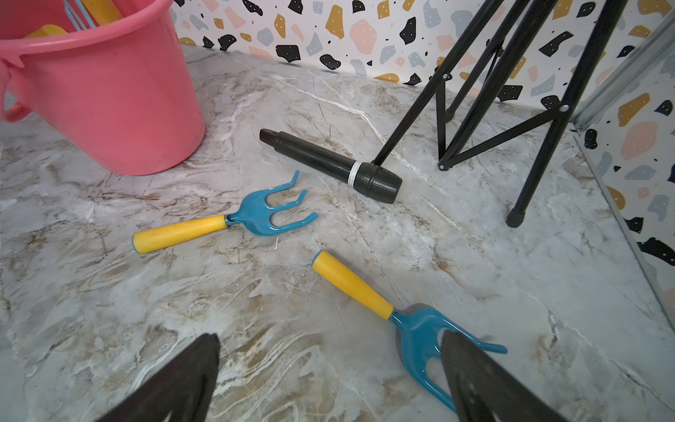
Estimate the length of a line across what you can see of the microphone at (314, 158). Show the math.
Actual size ~ 23.4 cm
Endpoints: (259, 137), (398, 191)
Apparent size = sqrt((398 - 259)**2 + (191 - 137)**2) = 149 px
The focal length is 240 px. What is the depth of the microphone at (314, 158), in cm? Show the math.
Depth = focal length * actual size / apparent size = 240 * 23.4 / 149 = 37.7 cm
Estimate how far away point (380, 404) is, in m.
0.227
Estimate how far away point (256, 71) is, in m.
0.507
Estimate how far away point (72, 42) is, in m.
0.197
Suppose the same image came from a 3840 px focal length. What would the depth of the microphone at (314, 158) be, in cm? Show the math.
Depth = focal length * actual size / apparent size = 3840 * 23.4 / 149 = 603.1 cm
